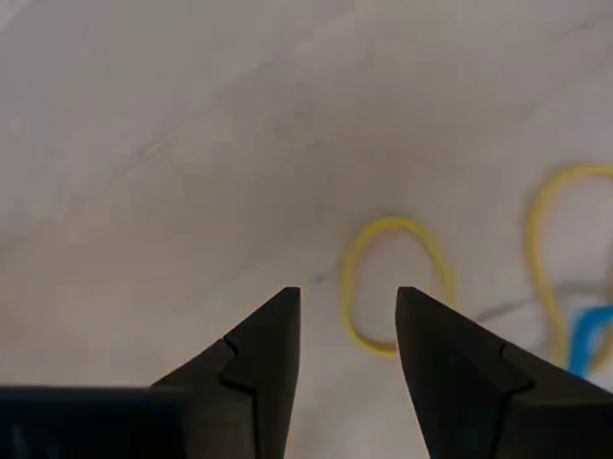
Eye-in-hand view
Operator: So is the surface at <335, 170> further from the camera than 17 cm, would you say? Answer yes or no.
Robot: No.
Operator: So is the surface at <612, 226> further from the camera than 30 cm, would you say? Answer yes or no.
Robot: No.
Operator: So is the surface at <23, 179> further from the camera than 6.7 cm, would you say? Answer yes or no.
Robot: Yes.
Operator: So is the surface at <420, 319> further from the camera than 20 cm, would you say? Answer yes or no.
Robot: No.
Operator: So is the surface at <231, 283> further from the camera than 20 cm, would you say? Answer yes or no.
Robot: No.
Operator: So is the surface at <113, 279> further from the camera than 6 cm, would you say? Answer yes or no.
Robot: Yes.
